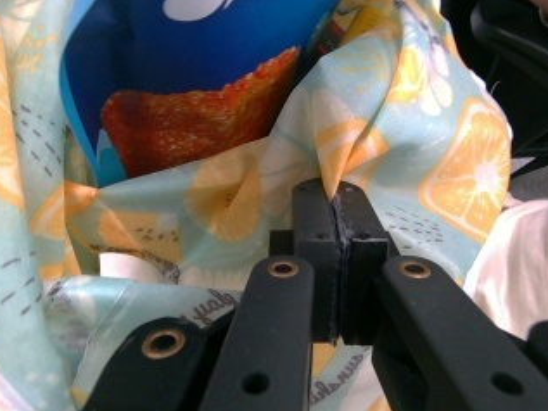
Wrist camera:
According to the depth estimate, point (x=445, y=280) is 2.7 inches from the camera.
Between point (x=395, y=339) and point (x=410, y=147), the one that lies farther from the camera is point (x=410, y=147).
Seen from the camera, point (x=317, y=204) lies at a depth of 3.7 inches.
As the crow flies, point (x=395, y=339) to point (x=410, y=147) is 2.1 inches.
